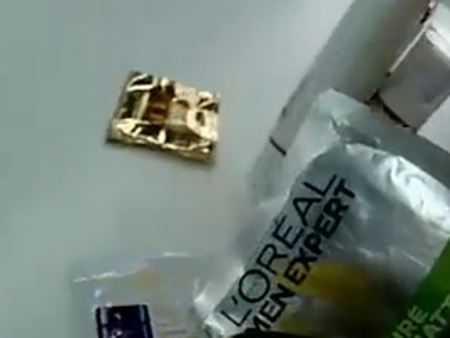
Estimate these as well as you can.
Q1. What's the depth of the gold foil packet at (x=163, y=114) in this frame in m? Reply in plain English.
A1. The range from the camera to the gold foil packet at (x=163, y=114) is 0.21 m.

Q2. Confirm or deny: the gold foil packet at (x=163, y=114) is wider than 0.03 m. Reply YES or NO.
A2. YES.

Q3. Tell me the distance between the gold foil packet at (x=163, y=114) and the dark blue square label at (x=126, y=335). Measure in m. Reply in plain English.
A3. The actual distance between the gold foil packet at (x=163, y=114) and the dark blue square label at (x=126, y=335) is close to 0.13 m.

